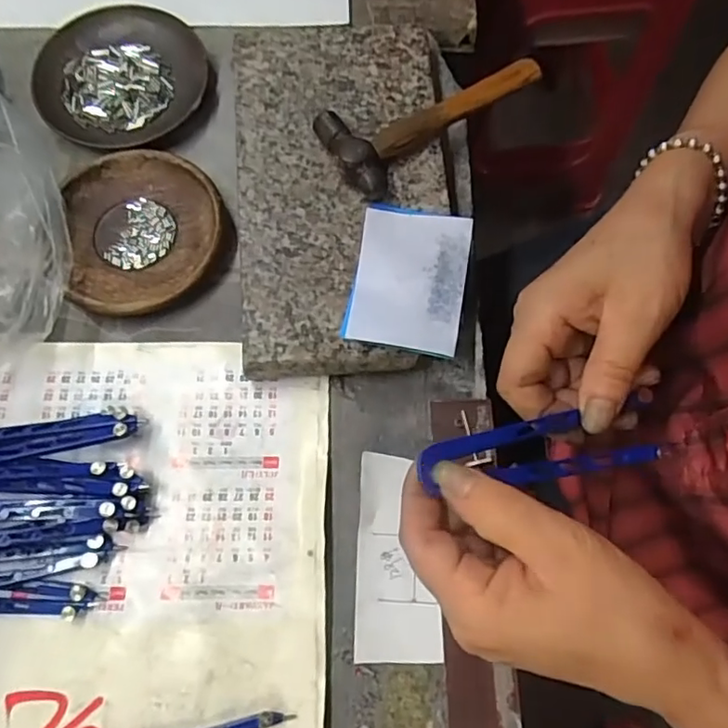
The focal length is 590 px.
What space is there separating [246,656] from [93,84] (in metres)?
0.39

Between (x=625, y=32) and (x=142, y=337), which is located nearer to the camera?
(x=142, y=337)

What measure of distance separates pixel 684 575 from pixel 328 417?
226mm

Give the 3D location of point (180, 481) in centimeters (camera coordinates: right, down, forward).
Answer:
(-10.6, 6.8, 34.3)

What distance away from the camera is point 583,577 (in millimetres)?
215

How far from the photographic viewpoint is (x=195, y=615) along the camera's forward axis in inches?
12.72

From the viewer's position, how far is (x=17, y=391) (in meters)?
0.36

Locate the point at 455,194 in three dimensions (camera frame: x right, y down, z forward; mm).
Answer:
(60, -111, 388)

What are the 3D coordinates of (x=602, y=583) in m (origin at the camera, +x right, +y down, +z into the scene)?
(0.086, 0.080, 0.215)

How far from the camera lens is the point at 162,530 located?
1.101 feet

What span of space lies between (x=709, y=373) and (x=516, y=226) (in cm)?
86.3

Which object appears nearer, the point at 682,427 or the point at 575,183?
the point at 682,427

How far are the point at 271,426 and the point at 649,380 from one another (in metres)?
0.21

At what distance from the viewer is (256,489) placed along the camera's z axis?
342 mm

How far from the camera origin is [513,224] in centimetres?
108.4

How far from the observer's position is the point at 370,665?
1.037 feet

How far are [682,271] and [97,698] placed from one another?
0.36 m

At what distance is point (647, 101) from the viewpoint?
0.91 m

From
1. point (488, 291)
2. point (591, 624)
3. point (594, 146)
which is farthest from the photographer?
point (594, 146)

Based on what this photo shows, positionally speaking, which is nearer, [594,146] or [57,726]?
[57,726]

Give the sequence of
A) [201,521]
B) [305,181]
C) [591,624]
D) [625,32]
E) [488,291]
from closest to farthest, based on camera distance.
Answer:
1. [591,624]
2. [201,521]
3. [305,181]
4. [488,291]
5. [625,32]

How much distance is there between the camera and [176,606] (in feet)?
1.06

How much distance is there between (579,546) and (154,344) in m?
0.27
